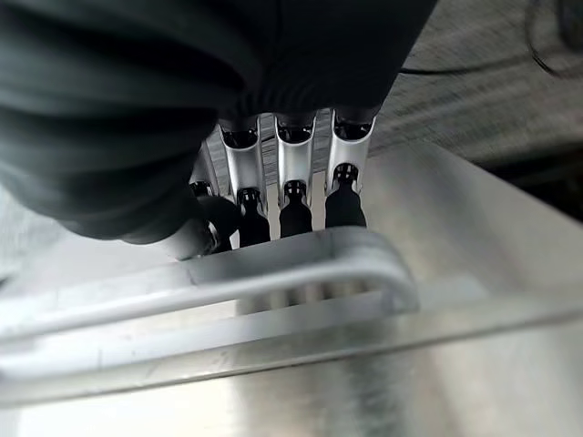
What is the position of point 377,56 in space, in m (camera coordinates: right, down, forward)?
(0.022, -0.038, 0.062)

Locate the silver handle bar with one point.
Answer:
[272,269]

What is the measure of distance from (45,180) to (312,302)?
0.234ft

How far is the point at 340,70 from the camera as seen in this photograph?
0.06 m

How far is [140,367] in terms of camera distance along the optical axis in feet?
0.30

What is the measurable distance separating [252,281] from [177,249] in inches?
0.97

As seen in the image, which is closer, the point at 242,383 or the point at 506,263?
the point at 242,383

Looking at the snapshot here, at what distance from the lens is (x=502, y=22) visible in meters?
0.46

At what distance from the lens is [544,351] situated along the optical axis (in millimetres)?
69

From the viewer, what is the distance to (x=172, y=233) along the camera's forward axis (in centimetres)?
7.5

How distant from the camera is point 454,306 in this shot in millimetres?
82

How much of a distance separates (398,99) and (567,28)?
28.2 centimetres

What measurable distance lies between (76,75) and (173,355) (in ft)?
0.26

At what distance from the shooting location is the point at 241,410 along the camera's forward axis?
7.8 centimetres

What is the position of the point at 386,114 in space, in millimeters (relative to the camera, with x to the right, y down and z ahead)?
(205, -222, 540)

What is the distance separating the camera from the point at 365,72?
0.07 m

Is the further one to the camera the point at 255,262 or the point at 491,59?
the point at 491,59

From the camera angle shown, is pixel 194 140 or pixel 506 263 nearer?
pixel 194 140
